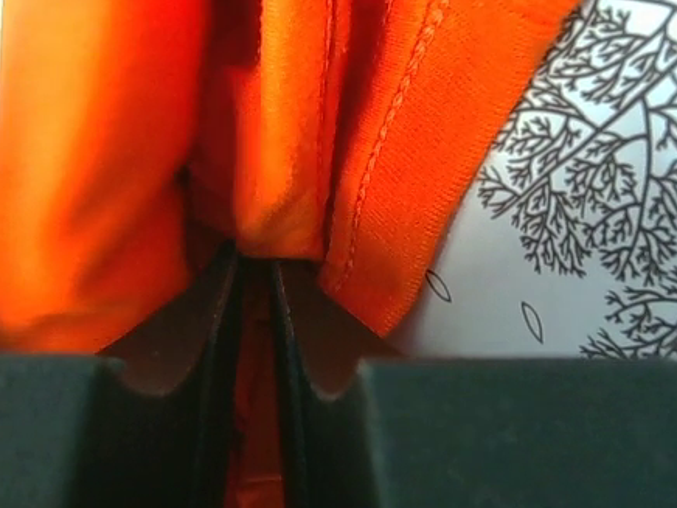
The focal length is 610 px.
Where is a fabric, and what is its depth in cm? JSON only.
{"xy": [280, 59], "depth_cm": 9.0}
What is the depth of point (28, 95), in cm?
8.4
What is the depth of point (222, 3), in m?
0.107
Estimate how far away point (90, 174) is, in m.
0.086
